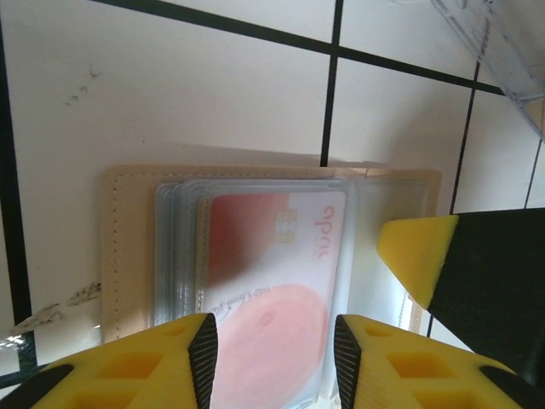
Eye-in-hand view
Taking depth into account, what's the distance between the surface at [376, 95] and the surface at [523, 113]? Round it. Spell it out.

five inches

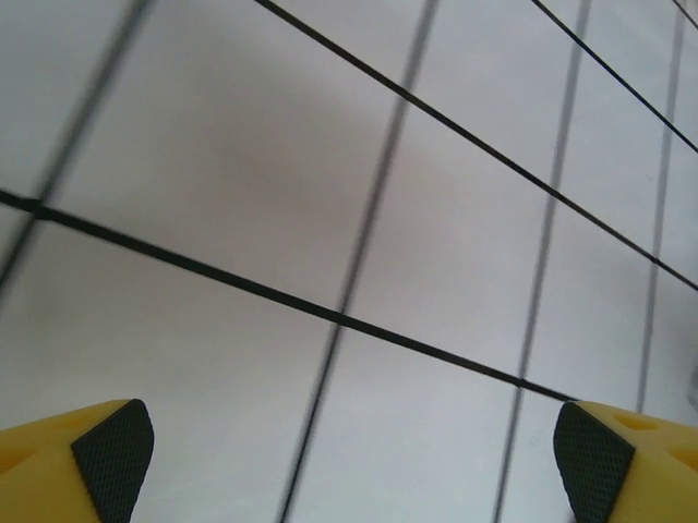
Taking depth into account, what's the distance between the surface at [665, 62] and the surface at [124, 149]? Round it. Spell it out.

fourteen inches

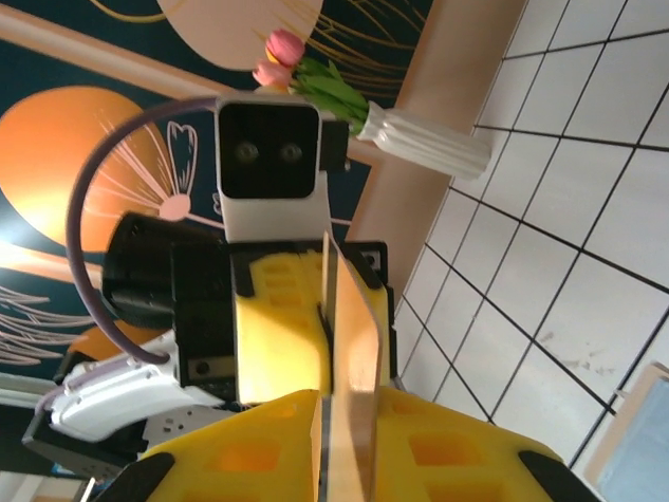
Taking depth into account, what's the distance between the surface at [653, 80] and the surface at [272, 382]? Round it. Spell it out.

seventeen inches

